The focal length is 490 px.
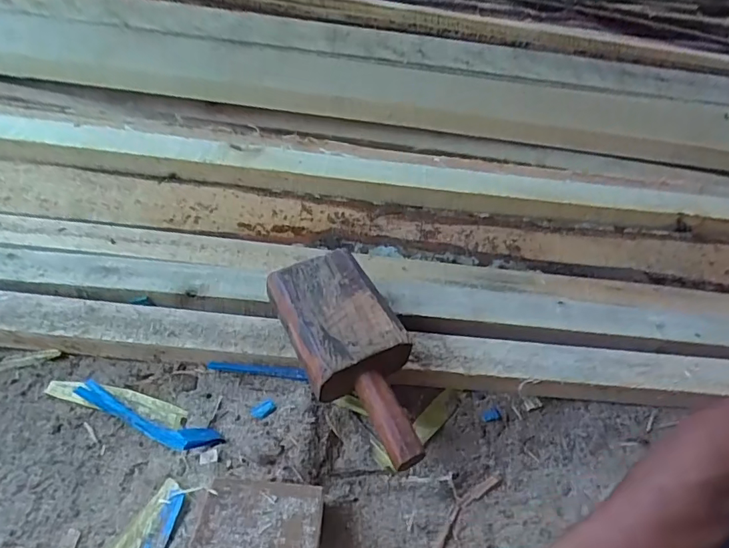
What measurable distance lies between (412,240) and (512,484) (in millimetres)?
391

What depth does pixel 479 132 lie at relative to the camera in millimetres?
979

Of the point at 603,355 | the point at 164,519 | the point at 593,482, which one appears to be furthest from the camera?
the point at 603,355

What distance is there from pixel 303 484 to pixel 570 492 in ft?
1.116

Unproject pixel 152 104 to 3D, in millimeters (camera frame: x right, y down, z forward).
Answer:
(-397, -317, 918)

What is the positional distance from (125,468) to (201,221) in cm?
39.0

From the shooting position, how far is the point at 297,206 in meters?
0.824

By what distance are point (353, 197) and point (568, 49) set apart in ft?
1.665

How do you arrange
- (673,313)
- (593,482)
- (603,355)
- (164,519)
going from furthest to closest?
(673,313)
(603,355)
(593,482)
(164,519)

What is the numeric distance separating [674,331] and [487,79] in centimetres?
58.6

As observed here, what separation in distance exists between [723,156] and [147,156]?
1.224 meters

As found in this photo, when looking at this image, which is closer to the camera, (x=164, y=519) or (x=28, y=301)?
(x=164, y=519)

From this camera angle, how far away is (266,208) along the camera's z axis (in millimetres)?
822

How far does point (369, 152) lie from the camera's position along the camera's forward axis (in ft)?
2.974

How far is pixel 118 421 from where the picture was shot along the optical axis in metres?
0.606

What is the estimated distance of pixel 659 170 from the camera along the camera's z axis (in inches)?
36.12

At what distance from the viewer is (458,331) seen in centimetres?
70.6

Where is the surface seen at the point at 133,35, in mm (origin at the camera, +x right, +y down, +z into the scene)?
(-476, -491, 1008)

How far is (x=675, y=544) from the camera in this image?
0.355 metres

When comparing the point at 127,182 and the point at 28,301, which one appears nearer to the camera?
the point at 28,301

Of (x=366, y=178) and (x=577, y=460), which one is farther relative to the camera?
(x=366, y=178)

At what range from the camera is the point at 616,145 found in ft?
3.608

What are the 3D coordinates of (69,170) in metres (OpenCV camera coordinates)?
(-0.486, -0.171, 0.808)
